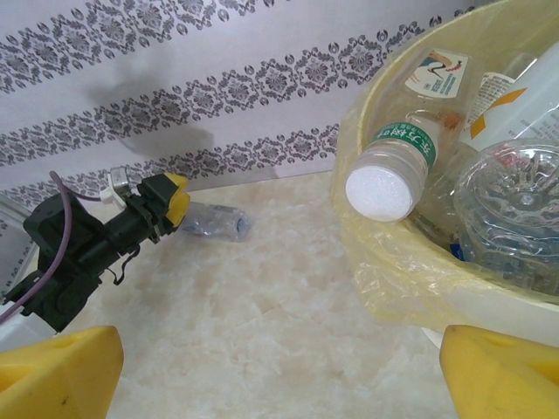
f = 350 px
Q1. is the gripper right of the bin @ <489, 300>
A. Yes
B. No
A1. B

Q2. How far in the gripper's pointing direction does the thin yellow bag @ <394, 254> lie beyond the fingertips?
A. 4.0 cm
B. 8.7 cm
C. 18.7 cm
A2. B

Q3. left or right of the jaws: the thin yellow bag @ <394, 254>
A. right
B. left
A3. A

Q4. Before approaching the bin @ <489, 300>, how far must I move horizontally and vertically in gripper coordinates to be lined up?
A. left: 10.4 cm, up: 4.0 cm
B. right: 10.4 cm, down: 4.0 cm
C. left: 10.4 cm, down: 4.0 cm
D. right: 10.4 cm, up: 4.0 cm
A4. B

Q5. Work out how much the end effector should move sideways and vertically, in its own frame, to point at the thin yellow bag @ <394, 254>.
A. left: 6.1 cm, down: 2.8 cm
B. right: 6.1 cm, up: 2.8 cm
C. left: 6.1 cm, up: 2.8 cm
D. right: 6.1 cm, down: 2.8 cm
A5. D

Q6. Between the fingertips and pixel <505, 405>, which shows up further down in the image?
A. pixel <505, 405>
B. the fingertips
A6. A

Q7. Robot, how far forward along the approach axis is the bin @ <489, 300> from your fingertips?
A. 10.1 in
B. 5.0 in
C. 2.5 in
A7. C

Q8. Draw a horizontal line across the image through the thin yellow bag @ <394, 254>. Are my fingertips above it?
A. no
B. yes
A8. A

